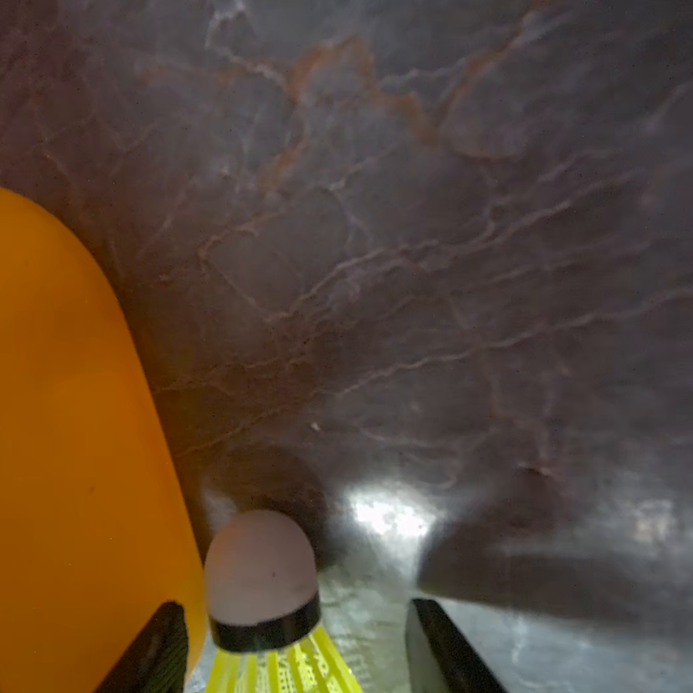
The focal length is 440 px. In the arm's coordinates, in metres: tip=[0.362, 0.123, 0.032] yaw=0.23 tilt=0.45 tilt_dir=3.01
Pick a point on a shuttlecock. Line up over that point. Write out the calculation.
Shuttlecock: at (263, 593)
Where the gripper would land: (297, 630)
Gap right in the picture ≈ -0.006 m
Gap up in the picture ≈ 0.009 m
Picture right, in the arm's axes = (cos(yaw), sin(yaw)) = (cos(0.23), sin(0.23)) = (0.974, 0.228)
Picture up, in the arm's axes = (-sin(yaw), cos(yaw)) = (-0.228, 0.974)
Move = gap right · picture right + gap up · picture up = -0.006 · (0.974, 0.228) + 0.009 · (-0.228, 0.974) = (-0.008, 0.007) m
Target = tip + move = (0.362, 0.123) + (-0.008, 0.007) = (0.354, 0.130) m
Length of the move = √((-0.008)² + 0.007²) = 0.011 m
Lined up before moving (within 0.02 m)? 0.011 < 0.02, so yes
